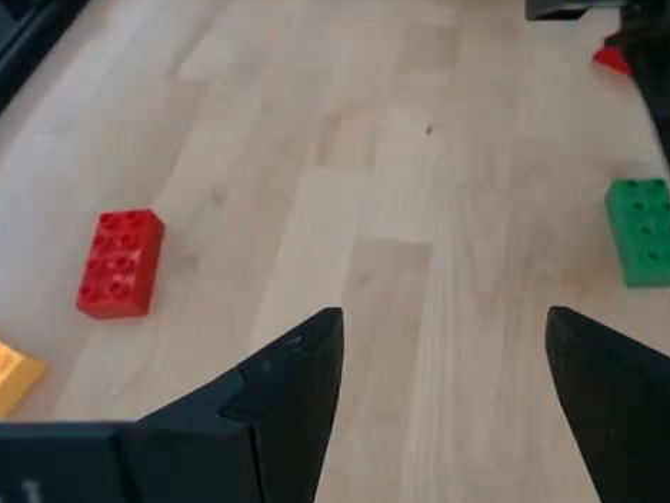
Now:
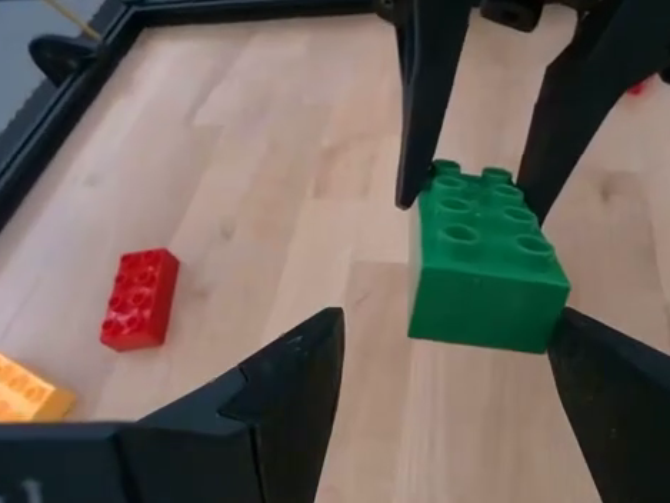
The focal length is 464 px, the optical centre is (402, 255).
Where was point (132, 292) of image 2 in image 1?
[113, 255]
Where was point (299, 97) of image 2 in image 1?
[298, 56]
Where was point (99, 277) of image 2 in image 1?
[72, 237]
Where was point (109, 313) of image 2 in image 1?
[87, 277]
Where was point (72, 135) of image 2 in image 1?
[36, 74]
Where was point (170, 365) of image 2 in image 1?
[156, 336]
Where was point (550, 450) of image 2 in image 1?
[560, 439]
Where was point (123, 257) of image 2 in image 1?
[102, 217]
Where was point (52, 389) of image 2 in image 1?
[20, 358]
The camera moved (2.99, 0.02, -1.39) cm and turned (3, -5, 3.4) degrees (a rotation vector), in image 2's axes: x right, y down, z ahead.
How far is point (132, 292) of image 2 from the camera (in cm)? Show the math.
In image 1: (113, 255)
Lens distortion: small
Without the rotation = (113, 255) rotated by (-3, 5, -3.4) degrees = (167, 294)
Disparity in x = 167 - 132 = 35 px
Pixels from centre = 167 - 402 = -235 px
Depth = (focal length · move right - pixels from centre · move ahead) / disparity = (464 · 2.99 - (-235) · (-1.39)) / 35 = (1387.36 - 326.65) / 35 = 1060.71 / 35 = 30.3 cm
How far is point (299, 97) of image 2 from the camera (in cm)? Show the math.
In image 1: (298, 56)
Lens distortion: small
Without the rotation = (298, 56) rotated by (-3, 5, -3.4) degrees = (331, 92)
Disparity in x = 331 - 299 = 32 px
Pixels from centre = 331 - 402 = -71 px
Depth = (focal length · move right - pixels from centre · move ahead) / disparity = (464 · 2.99 - (-71) · (-1.39)) / 32 = (1387.36 - 98.69) / 32 = 1288.67 / 32 = 40.3 cm
